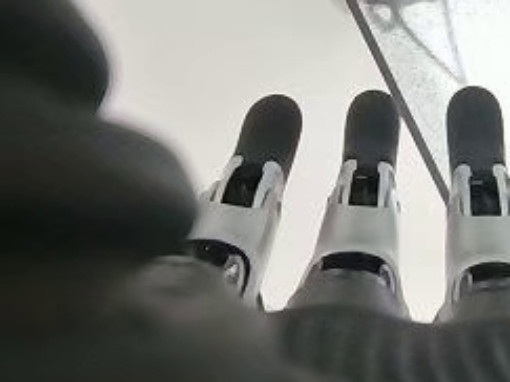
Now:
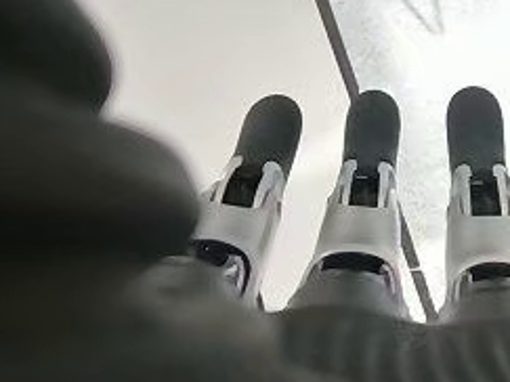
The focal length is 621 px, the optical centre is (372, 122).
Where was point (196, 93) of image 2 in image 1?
hidden
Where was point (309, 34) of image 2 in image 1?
[359, 69]
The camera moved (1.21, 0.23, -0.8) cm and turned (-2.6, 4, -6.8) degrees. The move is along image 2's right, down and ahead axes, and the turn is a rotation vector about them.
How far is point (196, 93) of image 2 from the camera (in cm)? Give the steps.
Same point in image 1: hidden, so can't triangulate
Depth ≈ 30.2 cm
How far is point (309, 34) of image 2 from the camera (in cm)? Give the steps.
Same point in image 1: (359, 69)
Lens distortion: small
With the camera's turn undone = (359, 69) rotated by (2.6, -4, 6.8) degrees = (324, 37)
Shift in x = 324 - 309 = 15 px
Pixels from centre = 324 - 372 = -48 px
Depth = (focal length * move right - pixels from centre * move ahead) / shift = (621 * 1.21 - (-48) * (-0.8)) / 15 = (751.41 - 38.4) / 15 = 713.01 / 15 = 47.5 cm
